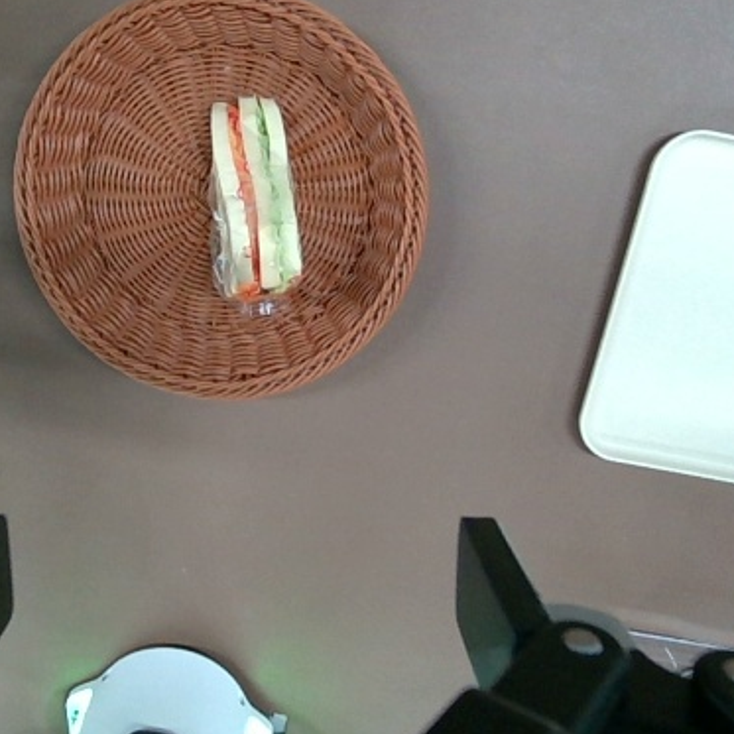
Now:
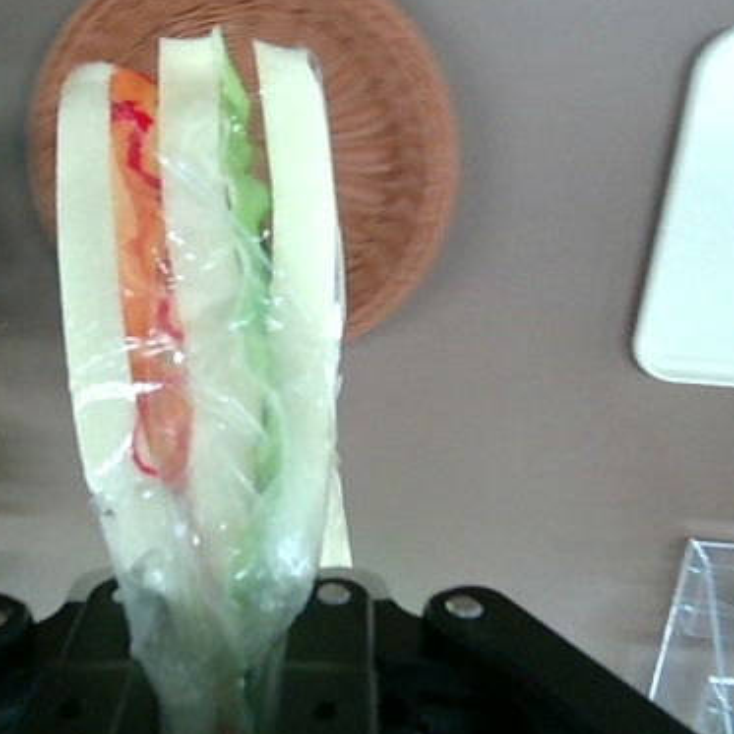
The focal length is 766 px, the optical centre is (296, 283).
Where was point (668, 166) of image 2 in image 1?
[620, 250]
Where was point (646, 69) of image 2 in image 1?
[607, 158]
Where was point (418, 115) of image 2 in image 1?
[395, 170]
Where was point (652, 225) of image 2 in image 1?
[602, 305]
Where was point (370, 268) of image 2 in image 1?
[334, 315]
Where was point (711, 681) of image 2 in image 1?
out of view
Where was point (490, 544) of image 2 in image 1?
[422, 617]
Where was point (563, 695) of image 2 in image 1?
on the gripper
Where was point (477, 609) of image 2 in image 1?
on the gripper
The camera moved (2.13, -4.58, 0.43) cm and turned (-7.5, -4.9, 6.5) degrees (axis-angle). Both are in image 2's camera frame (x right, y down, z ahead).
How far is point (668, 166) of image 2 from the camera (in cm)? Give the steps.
Same point in image 1: (620, 250)
Lens distortion: small
Without the rotation = (620, 250) rotated by (7.5, 4.9, -6.5) degrees = (695, 102)
Disparity in y = 102 - 166 = -64 px
Pixels from centre = 102 - 283 = -181 px
Depth = (focal length × move down - pixels from centre × move ahead) / disparity = (766 × (-4.58) - (-181) × 0.43) / (-64) = (-3508.28 - (-77.83)) / (-64) = -3430.45 / (-64) = 53.6 cm
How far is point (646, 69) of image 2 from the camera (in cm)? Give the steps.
Same point in image 1: (607, 158)
Lens distortion: small
Without the rotation = (607, 158) rotated by (7.5, 4.9, -6.5) degrees = (675, 4)
Disparity in y = 4 - 69 = -65 px
Pixels from centre = 4 - 283 = -279 px
Depth = (focal length × move down - pixels from centre × move ahead) / disparity = (766 × (-4.58) - (-279) × 0.43) / (-65) = (-3508.28 - (-119.97)) / (-65) = -3388.31 / (-65) = 52.1 cm
